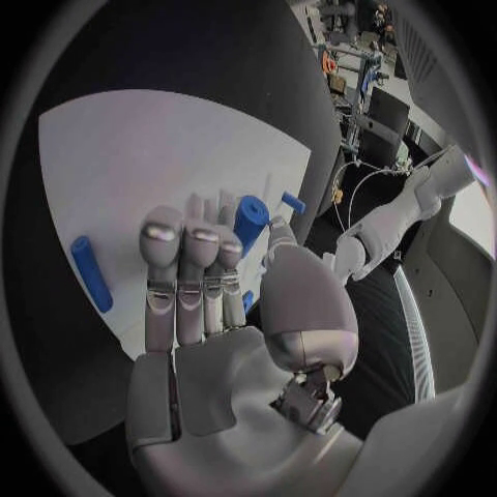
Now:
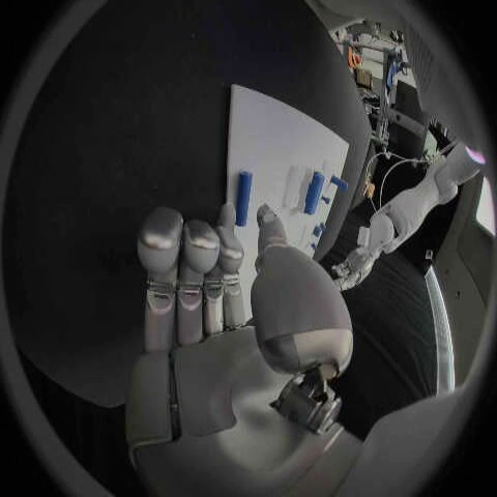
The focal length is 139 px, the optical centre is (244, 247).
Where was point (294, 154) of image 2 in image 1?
[197, 175]
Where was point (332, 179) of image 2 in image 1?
[284, 198]
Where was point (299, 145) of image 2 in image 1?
[208, 157]
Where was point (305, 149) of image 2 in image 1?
[224, 161]
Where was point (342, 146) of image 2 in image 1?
[300, 152]
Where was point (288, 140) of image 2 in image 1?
[176, 154]
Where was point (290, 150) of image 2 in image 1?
[185, 170]
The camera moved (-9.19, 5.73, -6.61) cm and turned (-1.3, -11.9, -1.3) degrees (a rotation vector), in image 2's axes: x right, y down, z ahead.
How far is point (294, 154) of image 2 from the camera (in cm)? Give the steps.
Match in image 1: (197, 175)
Lens distortion: too large to triangulate
Depth ≈ 18.5 cm
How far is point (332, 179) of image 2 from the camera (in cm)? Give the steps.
Match in image 1: (284, 198)
Lens distortion: too large to triangulate
Depth ≈ 27.8 cm
